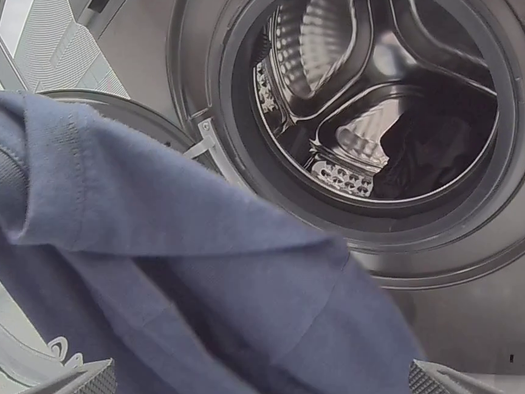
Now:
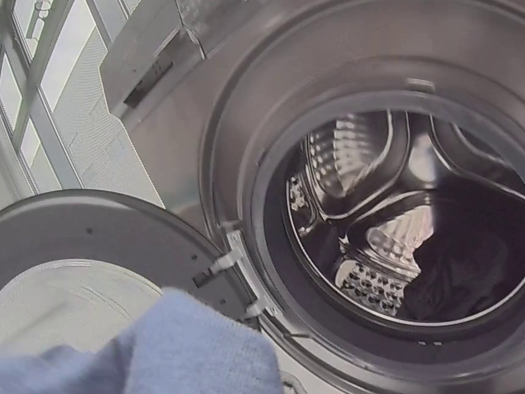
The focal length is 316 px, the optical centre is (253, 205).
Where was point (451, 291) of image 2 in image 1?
[416, 170]
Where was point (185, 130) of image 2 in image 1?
[151, 23]
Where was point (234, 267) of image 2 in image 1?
[206, 154]
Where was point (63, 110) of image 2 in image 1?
[24, 54]
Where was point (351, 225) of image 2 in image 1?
[320, 125]
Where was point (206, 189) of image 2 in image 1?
[175, 81]
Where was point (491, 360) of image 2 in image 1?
[457, 221]
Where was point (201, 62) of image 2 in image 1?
out of view
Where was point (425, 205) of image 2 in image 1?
[390, 99]
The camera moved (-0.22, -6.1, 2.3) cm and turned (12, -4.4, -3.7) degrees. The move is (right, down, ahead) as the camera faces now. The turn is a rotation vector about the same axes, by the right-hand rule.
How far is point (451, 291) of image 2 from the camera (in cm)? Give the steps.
Same point in image 1: (416, 170)
Lens distortion: too large to triangulate
Depth ≈ 37.1 cm
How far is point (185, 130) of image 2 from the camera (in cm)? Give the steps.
Same point in image 1: (151, 23)
Lens distortion: too large to triangulate
Depth ≈ 36.4 cm
